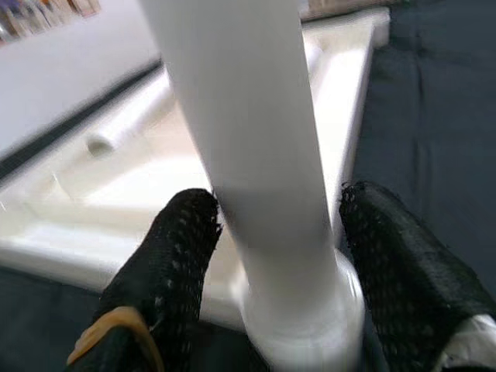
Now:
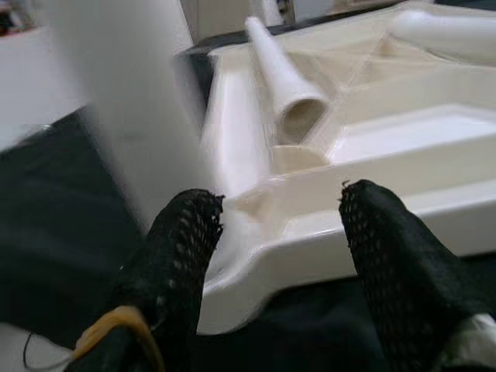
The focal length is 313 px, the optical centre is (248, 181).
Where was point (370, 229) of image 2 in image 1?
on the gripper
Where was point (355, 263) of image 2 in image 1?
on the gripper
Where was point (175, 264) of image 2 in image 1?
on the gripper
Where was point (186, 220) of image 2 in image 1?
on the gripper
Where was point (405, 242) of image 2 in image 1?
on the gripper
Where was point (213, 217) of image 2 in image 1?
on the gripper
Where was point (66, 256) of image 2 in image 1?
out of view
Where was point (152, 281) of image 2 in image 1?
on the gripper
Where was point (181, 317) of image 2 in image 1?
on the gripper
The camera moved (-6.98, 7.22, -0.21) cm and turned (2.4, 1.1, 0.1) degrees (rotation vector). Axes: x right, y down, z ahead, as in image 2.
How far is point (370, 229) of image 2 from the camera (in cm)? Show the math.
Same point in image 1: it moves with the camera, so can't triangulate
Depth by eye ≈ 7.7 cm
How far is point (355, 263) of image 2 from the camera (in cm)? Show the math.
Same point in image 1: it moves with the camera, so can't triangulate
Depth by eye ≈ 8.8 cm
